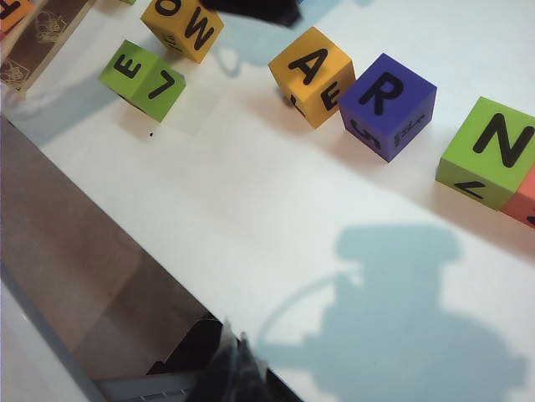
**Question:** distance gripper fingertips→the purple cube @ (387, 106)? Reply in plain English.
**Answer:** About 9.0 in straight-line.

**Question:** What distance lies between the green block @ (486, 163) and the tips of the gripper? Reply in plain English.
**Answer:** About 8.6 in.

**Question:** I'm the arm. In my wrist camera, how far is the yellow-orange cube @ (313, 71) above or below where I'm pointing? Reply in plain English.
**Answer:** Move 0.4 in up.

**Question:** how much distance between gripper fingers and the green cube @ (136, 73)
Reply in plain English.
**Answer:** roughly 13.1 in

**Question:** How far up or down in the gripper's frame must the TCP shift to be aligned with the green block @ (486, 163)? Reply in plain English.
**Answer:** The gripper should go 1.1 in down.

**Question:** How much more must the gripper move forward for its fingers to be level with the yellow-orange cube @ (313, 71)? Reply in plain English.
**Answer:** I'd say 9.9 in.

